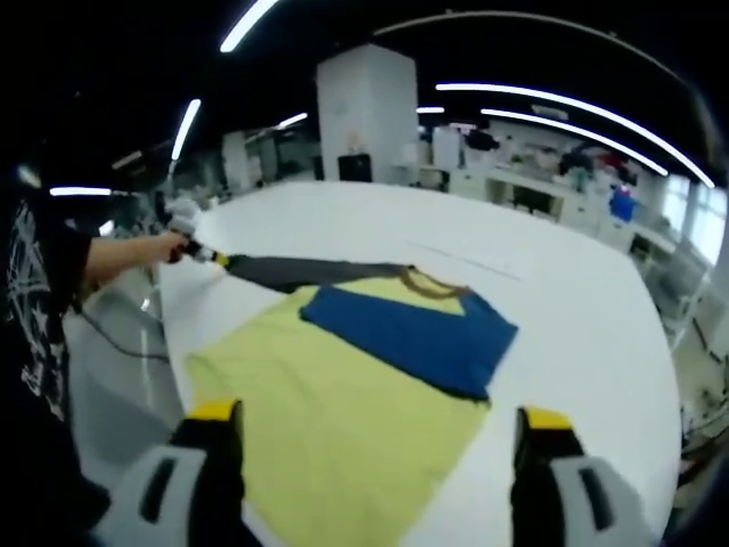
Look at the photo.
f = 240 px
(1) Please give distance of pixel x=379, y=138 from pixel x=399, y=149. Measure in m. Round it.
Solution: about 0.39 m
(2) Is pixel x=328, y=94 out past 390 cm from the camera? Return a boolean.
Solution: false
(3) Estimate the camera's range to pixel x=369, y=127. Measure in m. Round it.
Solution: about 2.31 m
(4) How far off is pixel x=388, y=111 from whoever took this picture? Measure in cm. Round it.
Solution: about 237 cm
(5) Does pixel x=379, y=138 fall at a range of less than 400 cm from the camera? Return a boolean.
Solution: true
